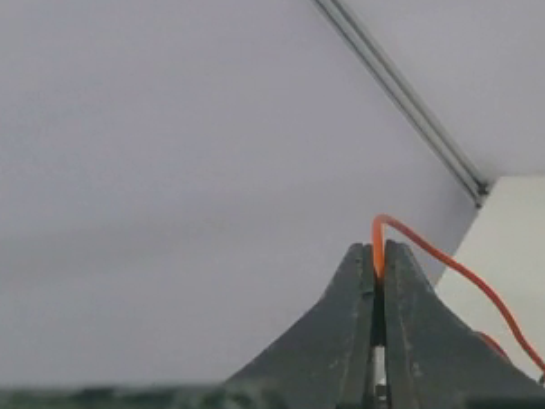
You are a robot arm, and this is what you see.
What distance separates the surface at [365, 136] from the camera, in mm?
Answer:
That's 1112 mm.
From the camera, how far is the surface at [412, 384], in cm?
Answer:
That's 7.7 cm.
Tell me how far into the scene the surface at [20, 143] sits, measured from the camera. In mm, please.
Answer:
860 mm or so.
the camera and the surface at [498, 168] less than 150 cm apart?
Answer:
Yes
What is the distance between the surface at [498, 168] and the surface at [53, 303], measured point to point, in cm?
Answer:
My estimate is 71.6 cm.
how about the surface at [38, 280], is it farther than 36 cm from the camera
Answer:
Yes
